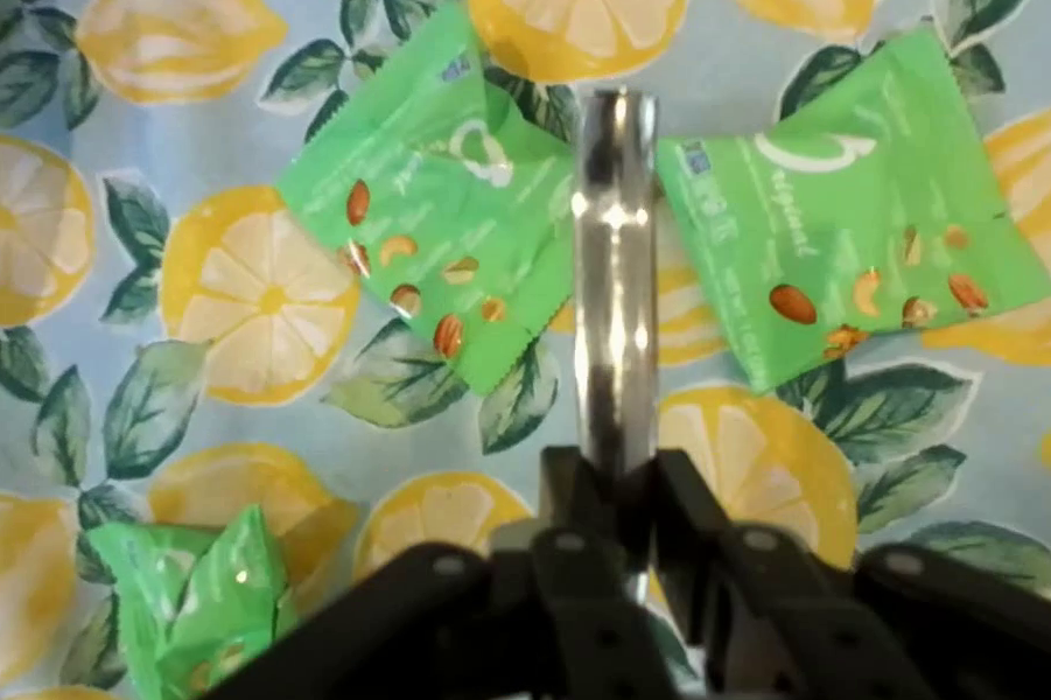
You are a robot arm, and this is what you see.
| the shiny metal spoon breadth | 0.015 metres |
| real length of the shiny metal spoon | 0.072 metres |
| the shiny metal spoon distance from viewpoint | 0.157 metres |
